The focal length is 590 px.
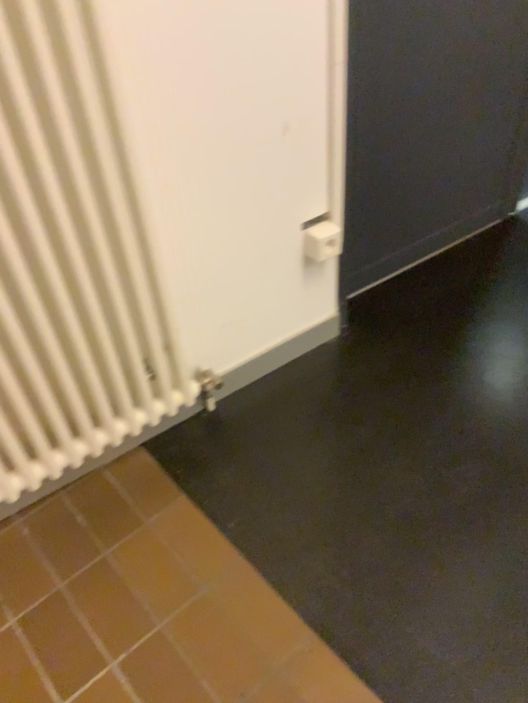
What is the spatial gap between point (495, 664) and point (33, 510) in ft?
3.26

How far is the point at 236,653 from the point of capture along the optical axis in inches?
42.3

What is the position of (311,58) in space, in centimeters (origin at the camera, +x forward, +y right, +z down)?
(117, 9, -57)

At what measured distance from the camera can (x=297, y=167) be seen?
131 cm

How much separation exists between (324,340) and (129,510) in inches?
27.6

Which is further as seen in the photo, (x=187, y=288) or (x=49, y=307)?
(x=187, y=288)

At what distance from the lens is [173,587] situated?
1.18 m

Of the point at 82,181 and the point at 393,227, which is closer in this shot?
the point at 82,181

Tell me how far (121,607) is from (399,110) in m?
1.36

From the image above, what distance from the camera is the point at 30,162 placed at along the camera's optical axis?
893 millimetres

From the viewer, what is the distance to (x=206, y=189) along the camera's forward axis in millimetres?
1203

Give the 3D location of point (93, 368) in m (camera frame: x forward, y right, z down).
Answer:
(1.19, -0.34, 0.05)

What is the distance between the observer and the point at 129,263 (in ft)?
3.58

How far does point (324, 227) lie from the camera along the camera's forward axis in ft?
4.73

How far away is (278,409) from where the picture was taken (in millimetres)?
1506

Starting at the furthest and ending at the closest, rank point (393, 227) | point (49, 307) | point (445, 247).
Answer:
point (445, 247) → point (393, 227) → point (49, 307)

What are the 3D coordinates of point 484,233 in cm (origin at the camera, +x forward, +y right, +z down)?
(203, 76, -38)

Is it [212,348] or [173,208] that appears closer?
[173,208]

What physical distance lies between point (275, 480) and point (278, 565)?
0.68ft

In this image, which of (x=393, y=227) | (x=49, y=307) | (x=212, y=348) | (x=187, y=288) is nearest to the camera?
(x=49, y=307)

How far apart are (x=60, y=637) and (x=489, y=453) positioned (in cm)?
98

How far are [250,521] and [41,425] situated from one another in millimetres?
479

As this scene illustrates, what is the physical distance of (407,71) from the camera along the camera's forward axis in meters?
1.49
